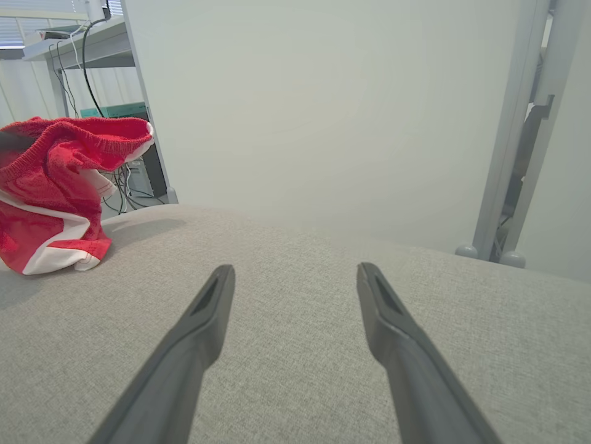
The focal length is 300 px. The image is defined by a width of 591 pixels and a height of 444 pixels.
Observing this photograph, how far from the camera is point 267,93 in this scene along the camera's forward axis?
70.4cm

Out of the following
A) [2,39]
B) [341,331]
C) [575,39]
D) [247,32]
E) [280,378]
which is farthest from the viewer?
[2,39]

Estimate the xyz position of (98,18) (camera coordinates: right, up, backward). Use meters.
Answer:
(-0.651, 0.670, -1.031)

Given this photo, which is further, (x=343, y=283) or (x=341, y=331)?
(x=343, y=283)

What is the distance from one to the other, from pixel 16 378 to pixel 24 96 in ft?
6.83

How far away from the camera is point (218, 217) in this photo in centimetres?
44.1

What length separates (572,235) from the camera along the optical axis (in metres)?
0.47

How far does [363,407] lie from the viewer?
0.15 m

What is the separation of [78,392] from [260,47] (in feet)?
2.27

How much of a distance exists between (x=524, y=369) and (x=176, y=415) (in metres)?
0.18

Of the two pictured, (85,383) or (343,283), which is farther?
(343,283)

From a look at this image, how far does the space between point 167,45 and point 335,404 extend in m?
0.95

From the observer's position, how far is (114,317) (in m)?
0.23

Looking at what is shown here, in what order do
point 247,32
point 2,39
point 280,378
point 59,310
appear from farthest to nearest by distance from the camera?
point 2,39 → point 247,32 → point 59,310 → point 280,378

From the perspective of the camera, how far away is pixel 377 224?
2.137 ft

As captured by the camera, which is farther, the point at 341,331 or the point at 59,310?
the point at 59,310

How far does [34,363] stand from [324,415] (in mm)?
200

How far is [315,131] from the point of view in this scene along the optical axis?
66.6 cm

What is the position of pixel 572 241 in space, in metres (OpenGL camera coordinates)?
(0.436, -0.030, -0.470)

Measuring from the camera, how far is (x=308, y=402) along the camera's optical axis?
151mm

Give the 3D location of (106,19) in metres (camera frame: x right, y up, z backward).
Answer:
(-0.561, 0.602, -0.932)

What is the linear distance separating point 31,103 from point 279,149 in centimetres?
174.6

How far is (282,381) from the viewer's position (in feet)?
0.54
